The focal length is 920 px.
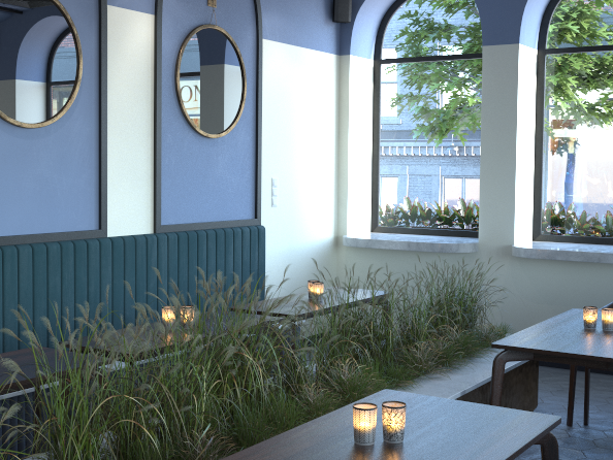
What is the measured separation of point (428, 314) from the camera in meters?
5.52

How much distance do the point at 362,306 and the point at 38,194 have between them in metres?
2.20

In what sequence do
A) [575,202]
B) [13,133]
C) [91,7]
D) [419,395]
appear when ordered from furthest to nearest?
[575,202]
[91,7]
[13,133]
[419,395]

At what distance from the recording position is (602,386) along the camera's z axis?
698cm

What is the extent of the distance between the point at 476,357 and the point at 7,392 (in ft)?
9.38

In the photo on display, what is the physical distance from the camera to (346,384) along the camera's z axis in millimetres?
4549

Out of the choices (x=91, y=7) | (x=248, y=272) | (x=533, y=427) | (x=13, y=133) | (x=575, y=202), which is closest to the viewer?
(x=533, y=427)

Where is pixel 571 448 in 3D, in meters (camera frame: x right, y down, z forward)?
(1.55, 1.28, 5.42)

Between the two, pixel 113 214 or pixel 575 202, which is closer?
pixel 113 214

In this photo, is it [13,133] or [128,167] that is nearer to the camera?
[13,133]

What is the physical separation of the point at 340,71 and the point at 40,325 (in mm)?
4148

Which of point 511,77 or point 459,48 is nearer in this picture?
point 511,77

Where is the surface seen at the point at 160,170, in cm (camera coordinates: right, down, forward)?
(-103, -42, 645)

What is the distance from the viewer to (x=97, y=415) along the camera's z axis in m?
3.12

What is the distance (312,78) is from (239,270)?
200 cm

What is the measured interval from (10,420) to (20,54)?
6.97 feet

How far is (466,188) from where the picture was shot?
334 inches

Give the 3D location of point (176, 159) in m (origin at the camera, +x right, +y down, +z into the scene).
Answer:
(-0.94, -0.51, 6.63)

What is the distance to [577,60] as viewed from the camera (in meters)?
7.89

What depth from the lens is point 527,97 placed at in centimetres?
789

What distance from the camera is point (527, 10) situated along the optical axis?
7.67m

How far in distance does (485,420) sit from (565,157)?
5217 mm

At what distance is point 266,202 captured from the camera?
764 centimetres
